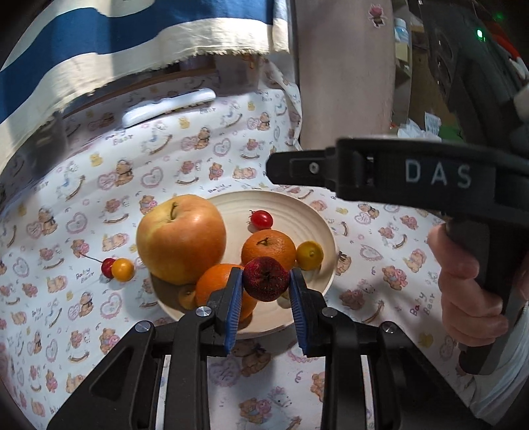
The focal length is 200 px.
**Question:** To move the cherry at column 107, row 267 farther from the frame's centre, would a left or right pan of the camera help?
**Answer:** Right

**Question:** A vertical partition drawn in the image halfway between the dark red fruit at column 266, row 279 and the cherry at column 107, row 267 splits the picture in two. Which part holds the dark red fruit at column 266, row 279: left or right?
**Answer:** Right

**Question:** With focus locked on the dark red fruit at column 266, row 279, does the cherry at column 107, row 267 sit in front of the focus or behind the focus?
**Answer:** Behind the focus

